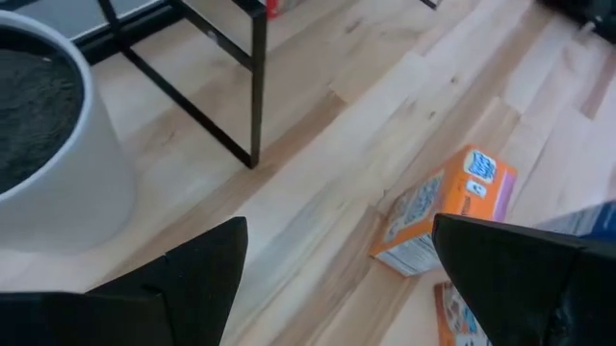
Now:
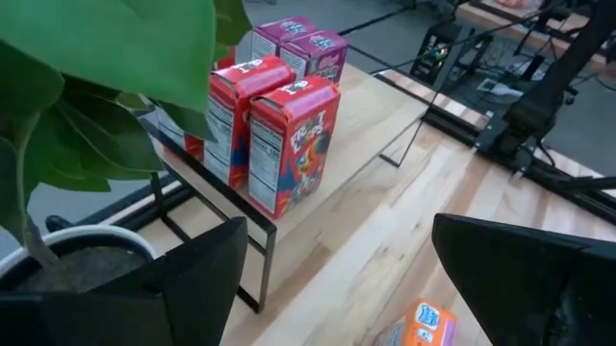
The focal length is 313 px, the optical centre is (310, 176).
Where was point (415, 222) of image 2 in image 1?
[450, 76]
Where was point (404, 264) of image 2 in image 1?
[434, 123]
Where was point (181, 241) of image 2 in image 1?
[151, 82]
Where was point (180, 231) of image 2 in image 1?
[148, 68]
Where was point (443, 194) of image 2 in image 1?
[488, 45]
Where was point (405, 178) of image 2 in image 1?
[443, 22]
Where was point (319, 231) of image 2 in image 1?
[330, 78]
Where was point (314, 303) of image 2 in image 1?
[321, 160]
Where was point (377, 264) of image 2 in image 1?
[401, 121]
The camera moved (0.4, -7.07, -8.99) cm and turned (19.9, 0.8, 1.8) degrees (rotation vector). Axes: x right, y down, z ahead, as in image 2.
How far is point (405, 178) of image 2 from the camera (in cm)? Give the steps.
Match in image 1: (443, 22)
Lens distortion: small
Without the rotation = (443, 22) rotated by (-19.9, -0.8, -1.8) degrees = (422, 138)
Disparity in y = 138 - 178 = -40 px
Pixels from centre = 138 - 176 = -38 px
Depth = (focal length × move down - pixels from centre × move ahead) / disparity = (313 × (-7.07) - (-38) × (-8.99)) / (-40) = (-2212.91 - 341.62) / (-40) = -2554.53 / (-40) = 63.9 cm
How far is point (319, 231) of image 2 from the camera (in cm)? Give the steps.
Match in image 1: (330, 78)
Lens distortion: small
Without the rotation = (330, 78) rotated by (-19.9, -0.8, -1.8) degrees = (323, 189)
Disparity in y = 189 - 231 = -42 px
Pixels from centre = 189 - 176 = 13 px
Depth = (focal length × move down - pixels from centre × move ahead) / disparity = (313 × (-7.07) - 13 × (-8.99)) / (-42) = (-2212.91 - (-116.87)) / (-42) = -2096.04 / (-42) = 49.9 cm
